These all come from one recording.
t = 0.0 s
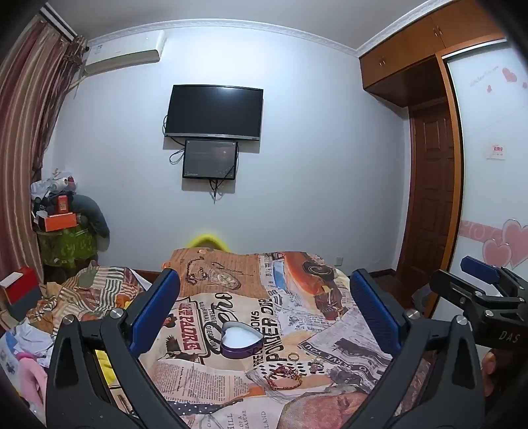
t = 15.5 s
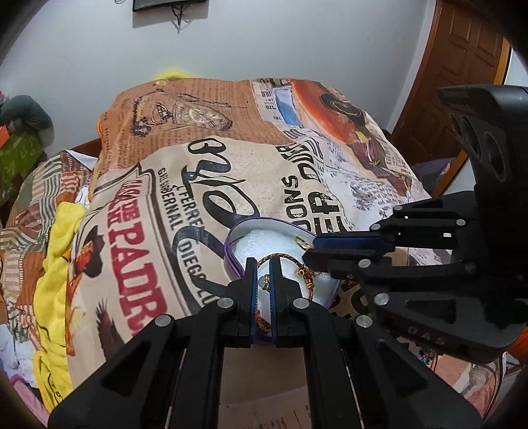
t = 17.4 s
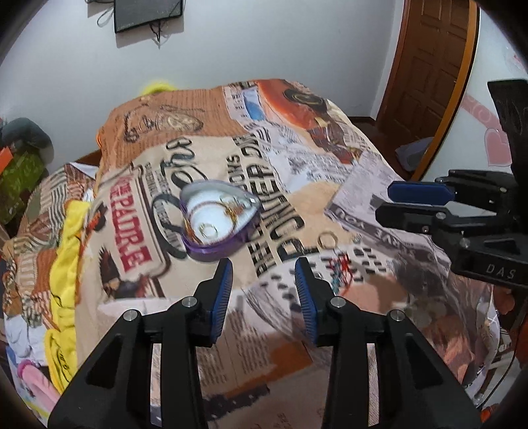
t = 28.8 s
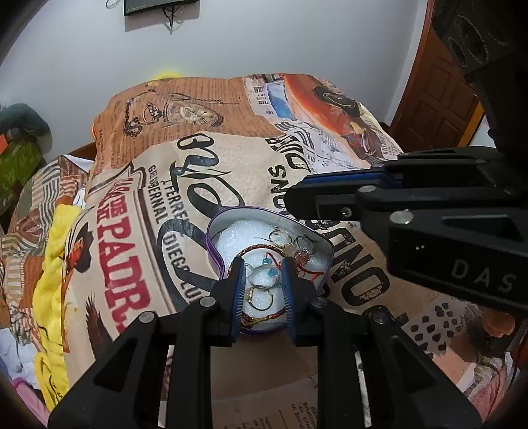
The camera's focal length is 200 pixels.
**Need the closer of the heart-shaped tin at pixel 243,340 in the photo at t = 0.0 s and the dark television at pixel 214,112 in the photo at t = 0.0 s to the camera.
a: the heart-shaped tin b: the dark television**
a

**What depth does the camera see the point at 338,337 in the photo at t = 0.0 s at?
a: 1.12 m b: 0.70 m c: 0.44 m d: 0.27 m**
c

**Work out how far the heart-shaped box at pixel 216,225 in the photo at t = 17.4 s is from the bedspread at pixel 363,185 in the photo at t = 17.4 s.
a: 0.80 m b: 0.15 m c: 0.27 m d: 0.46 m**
c

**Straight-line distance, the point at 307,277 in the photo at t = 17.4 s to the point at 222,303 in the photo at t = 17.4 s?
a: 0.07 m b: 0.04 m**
b

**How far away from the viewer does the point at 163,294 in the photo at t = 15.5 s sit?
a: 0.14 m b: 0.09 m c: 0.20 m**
a

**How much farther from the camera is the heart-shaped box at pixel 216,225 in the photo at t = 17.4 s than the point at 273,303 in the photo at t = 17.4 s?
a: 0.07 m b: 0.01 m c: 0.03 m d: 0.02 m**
a

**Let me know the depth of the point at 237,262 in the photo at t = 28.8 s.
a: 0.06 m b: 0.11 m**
b

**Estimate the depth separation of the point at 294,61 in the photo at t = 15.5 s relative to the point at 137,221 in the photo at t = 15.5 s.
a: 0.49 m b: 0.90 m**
b

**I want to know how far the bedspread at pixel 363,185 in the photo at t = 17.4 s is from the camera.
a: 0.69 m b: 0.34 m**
b

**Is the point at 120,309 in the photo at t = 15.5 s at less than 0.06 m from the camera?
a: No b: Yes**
a

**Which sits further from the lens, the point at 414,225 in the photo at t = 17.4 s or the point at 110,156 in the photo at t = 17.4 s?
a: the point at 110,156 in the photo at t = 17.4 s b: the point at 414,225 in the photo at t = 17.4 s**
a

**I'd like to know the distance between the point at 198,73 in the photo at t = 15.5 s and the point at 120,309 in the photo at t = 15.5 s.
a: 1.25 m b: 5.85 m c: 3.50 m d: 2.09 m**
a

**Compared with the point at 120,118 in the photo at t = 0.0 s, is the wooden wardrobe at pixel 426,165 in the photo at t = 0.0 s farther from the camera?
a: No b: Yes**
b

